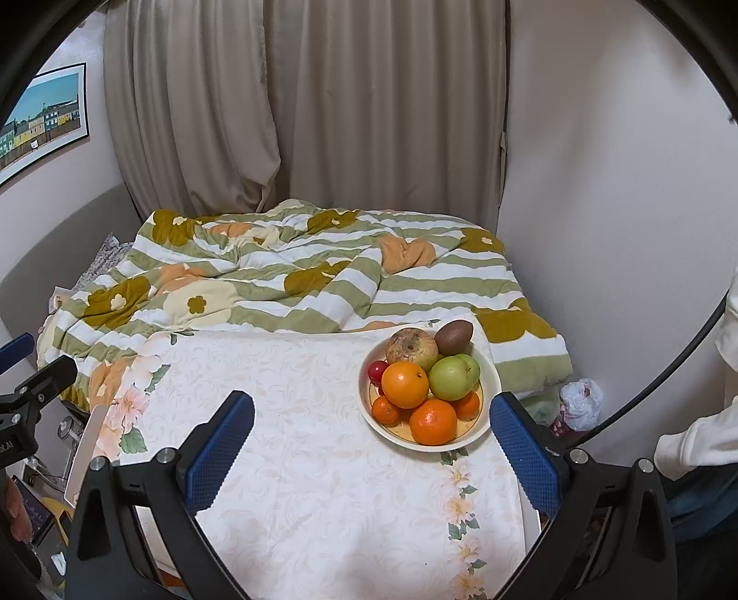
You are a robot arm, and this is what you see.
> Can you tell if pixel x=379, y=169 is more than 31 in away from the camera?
yes
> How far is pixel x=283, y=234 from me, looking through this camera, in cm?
111.9 cm
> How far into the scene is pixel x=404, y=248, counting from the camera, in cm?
99.3 cm
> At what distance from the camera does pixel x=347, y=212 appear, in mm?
1303 mm
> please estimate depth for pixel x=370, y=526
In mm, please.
252 mm
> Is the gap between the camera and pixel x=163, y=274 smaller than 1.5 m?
yes
